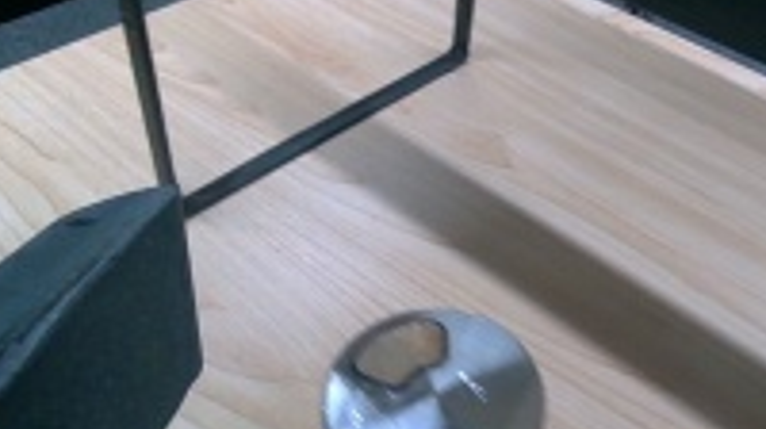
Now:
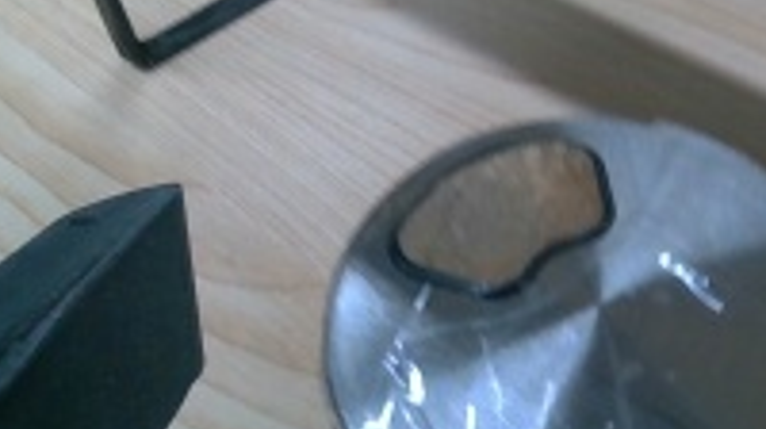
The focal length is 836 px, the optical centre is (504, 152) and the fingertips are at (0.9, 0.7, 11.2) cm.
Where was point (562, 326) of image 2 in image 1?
[419, 402]
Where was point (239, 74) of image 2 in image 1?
[248, 227]
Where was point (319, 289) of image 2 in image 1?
[300, 381]
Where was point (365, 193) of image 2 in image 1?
[330, 317]
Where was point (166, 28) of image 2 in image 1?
[197, 189]
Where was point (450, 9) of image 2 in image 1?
[398, 187]
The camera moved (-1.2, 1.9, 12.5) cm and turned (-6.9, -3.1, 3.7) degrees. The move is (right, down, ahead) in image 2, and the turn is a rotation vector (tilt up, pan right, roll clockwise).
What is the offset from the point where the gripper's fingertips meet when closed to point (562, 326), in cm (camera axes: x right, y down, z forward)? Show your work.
Same point in image 1: (419, 402)
Lens distortion: too large to triangulate
Depth ≈ 11.9 cm
Right of the camera = (x − centre x) × depth / focal length = (562 − 504) × 11.9 / 836 = 0.8 cm
Down from the camera = (y − centre y) × depth / focal length = (326 − 152) × 11.9 / 836 = 2.5 cm
From the fingertips = (right, down, depth) − fingertips = (0.8, 2.5, 11.9) − (0.9, 0.7, 11.2) = (-0.1, 1.8, 0.7) cm
Between the fingers? no
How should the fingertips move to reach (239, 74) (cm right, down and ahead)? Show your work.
Same point in image 1: (248, 227)
Lens distortion: small
Corrected for the turn = (248, 227) rotated by (6.9, 3.1, -3.7) degrees = (300, 140)
Disparity in y = 140 − 74 = 66 px
Pixels from centre = 140 − 152 = -12 px
Depth = (focal length × move down − pixels from centre × move ahead) / disparity = (836 × 1.9 − (-12) × 12.5) / 66 = (1588.4 − (-150)) / 66 = 1738.4 / 66 = 26.3 cm
Right of the camera = (x − centre x) × depth / focal length = (239 − 504) × 26.3 / 836 = -8.3 cm
Down from the camera = (y − centre y) × depth / focal length = (74 − 152) × 26.3 / 836 = -2.5 cm
From the fingertips = (right, down, depth) − fingertips = (-8.3, -2.5, 26.3) − (0.9, 0.7, 11.2) = (-9.2, -3.2, 15.1) cm
Between the fingers? no
